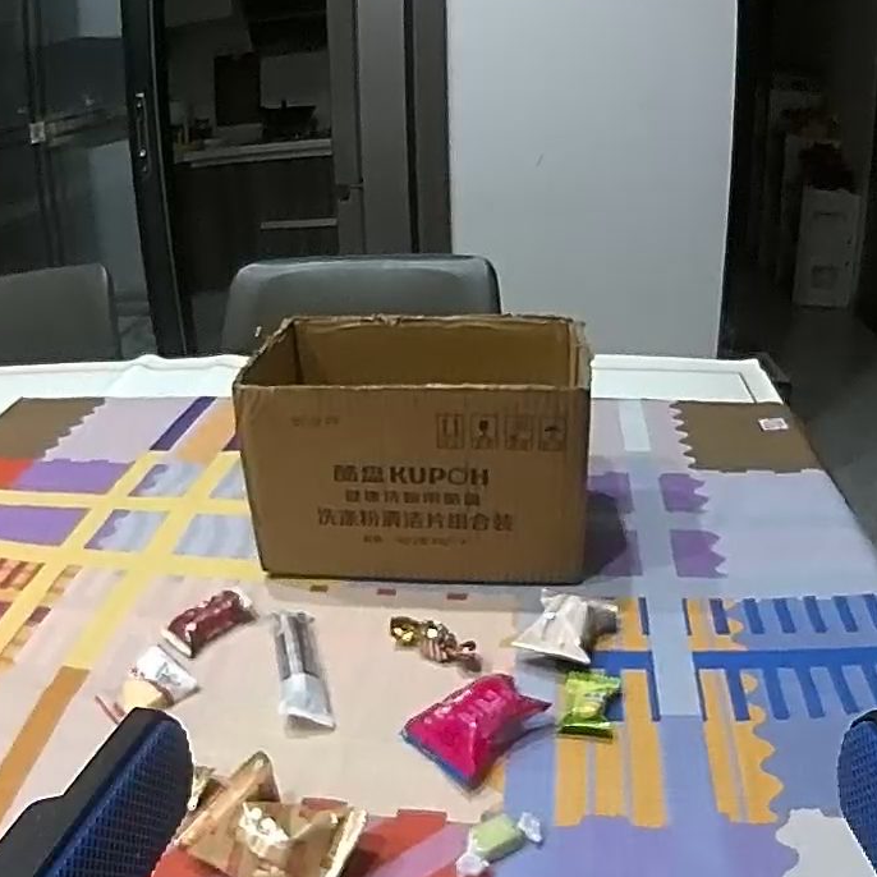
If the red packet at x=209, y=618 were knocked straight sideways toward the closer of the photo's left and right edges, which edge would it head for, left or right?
Left
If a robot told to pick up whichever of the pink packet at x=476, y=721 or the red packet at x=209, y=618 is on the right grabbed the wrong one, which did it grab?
The red packet
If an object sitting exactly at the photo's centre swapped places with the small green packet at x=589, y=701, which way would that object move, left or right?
Right
